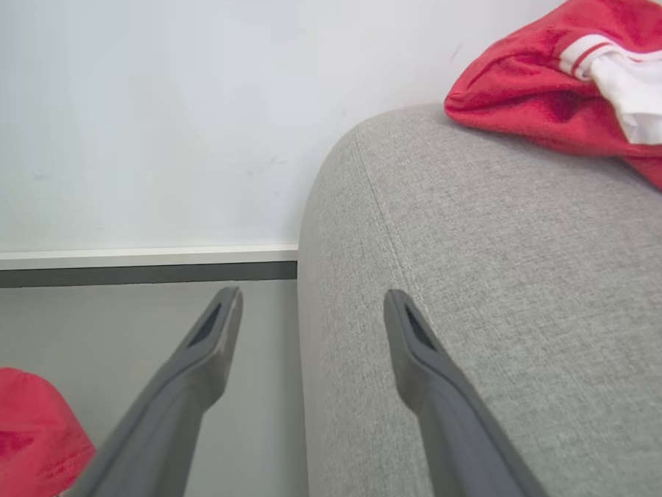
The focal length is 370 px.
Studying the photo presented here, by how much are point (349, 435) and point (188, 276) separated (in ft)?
1.64

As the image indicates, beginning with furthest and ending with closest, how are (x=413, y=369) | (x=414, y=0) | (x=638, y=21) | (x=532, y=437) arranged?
(x=414, y=0)
(x=638, y=21)
(x=532, y=437)
(x=413, y=369)

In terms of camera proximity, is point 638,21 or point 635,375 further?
point 638,21

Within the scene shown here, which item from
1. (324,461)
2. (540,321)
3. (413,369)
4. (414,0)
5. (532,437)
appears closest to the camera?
(413,369)

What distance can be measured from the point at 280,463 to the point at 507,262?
1.195 ft

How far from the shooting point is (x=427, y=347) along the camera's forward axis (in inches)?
3.25

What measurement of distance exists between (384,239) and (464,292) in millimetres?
58

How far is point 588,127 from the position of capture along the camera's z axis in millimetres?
192

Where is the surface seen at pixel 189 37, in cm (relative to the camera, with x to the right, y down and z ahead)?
(-15.0, -22.3, 38.3)

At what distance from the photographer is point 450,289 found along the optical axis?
0.16 meters

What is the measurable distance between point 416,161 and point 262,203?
1.080 ft

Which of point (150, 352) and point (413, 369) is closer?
point (413, 369)

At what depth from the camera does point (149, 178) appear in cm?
47.6

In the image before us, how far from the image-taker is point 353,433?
150 mm

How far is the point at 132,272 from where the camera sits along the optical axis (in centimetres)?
56.8

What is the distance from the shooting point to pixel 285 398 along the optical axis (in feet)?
1.50

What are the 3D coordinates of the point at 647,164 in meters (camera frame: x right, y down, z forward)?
(0.156, -0.042, 0.179)

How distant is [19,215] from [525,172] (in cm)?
61.3

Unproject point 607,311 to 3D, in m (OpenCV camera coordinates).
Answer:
(0.101, 0.023, 0.131)

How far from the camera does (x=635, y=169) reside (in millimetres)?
186

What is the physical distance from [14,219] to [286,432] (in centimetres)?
48.2

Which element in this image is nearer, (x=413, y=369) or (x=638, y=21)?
(x=413, y=369)

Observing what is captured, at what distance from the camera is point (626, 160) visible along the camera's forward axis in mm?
188
